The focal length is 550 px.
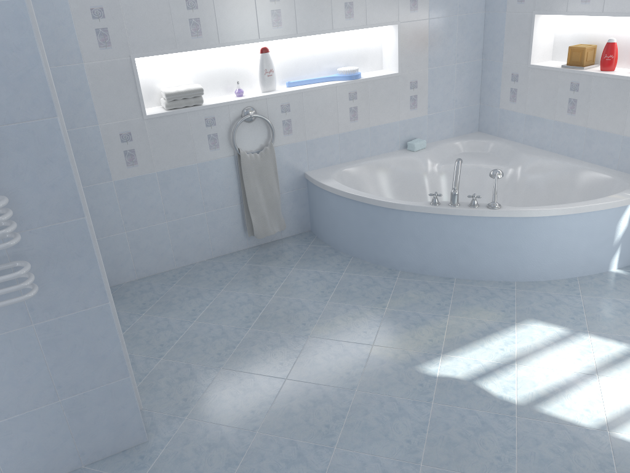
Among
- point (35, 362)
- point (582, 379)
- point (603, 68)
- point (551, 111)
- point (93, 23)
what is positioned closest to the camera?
point (35, 362)

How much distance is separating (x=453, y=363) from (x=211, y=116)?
200 cm

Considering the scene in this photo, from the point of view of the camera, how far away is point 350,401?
2349 millimetres

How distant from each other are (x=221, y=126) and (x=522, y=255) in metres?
1.93

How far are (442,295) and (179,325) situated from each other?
146 centimetres

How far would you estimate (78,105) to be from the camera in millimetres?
2976

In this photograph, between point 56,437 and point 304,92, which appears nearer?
point 56,437

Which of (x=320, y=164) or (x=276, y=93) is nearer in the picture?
(x=276, y=93)

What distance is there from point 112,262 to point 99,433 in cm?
146

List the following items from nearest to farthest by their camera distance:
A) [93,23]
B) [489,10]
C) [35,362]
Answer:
[35,362], [93,23], [489,10]

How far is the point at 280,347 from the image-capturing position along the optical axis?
2.73m

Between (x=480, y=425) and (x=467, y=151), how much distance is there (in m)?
2.49

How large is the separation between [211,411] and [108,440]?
43 centimetres

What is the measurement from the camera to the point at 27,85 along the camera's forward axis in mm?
1595

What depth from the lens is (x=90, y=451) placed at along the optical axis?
213 centimetres

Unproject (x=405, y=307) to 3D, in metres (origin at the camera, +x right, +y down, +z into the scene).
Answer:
(0.49, 0.38, 2.98)

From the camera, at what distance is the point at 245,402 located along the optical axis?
7.86ft

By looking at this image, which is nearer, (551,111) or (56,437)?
(56,437)

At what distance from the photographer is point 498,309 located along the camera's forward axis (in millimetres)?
2888

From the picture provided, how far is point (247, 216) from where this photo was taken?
11.9 ft

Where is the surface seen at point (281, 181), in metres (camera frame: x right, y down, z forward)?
(-0.23, -0.37, 3.71)

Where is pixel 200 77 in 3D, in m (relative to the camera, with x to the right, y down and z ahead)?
(-0.72, -0.99, 3.41)

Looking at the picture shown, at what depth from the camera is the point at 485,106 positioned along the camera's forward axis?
4.21 m
